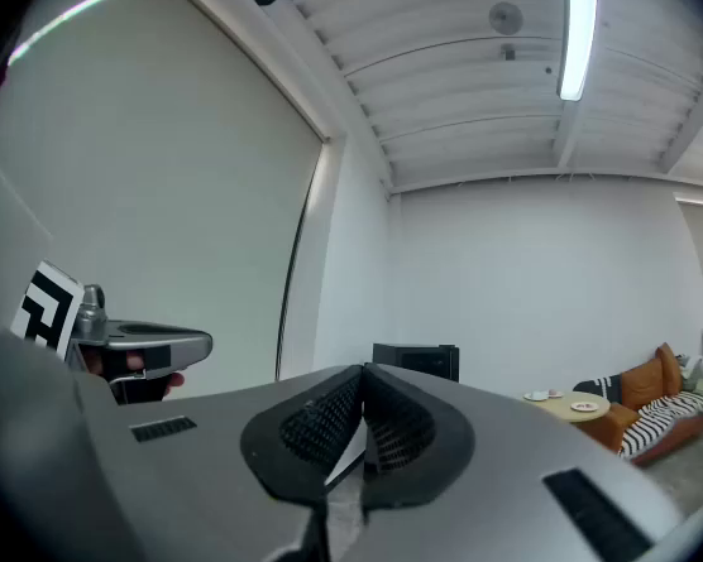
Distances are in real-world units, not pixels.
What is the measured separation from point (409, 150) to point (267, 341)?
7.403 ft

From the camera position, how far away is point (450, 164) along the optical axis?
1.834 meters

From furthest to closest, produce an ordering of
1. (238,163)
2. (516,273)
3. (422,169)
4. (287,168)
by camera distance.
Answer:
(422,169) → (516,273) → (287,168) → (238,163)

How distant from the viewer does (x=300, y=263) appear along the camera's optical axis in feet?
3.982

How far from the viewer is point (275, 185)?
108.6 cm

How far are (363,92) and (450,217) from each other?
1560 mm

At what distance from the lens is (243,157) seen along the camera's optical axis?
870 mm

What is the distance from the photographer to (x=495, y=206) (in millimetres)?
1674

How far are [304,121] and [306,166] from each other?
16.07 inches

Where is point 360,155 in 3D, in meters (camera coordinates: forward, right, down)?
(1.613, 0.080, -1.200)

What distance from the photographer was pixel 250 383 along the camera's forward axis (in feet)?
3.064

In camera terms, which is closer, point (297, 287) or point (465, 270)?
point (297, 287)

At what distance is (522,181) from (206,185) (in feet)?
9.327

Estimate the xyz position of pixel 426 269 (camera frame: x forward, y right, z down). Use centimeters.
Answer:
(194.4, 80.4, -11.7)

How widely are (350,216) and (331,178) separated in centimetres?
31.9

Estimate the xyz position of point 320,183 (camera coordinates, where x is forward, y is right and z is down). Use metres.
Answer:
(1.341, -0.243, -0.738)

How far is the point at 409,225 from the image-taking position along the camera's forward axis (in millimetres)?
2165

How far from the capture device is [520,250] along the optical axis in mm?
1469

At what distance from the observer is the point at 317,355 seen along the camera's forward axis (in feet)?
3.327

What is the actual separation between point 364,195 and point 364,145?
0.548m

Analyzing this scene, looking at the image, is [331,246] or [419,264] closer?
[331,246]

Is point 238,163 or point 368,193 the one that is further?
point 368,193

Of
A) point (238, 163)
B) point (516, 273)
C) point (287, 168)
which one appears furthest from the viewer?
point (516, 273)
